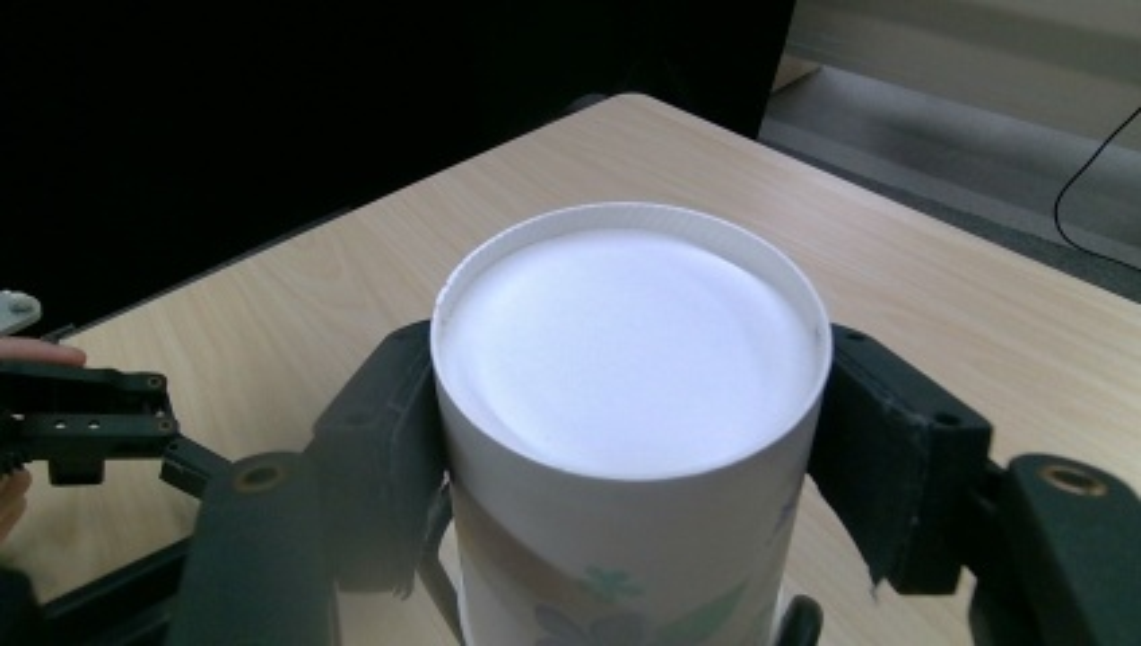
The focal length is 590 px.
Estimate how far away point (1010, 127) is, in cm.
158.3
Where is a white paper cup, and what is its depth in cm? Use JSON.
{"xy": [631, 332], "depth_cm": 8.2}
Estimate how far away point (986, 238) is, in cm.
143.5
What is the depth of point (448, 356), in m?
0.079
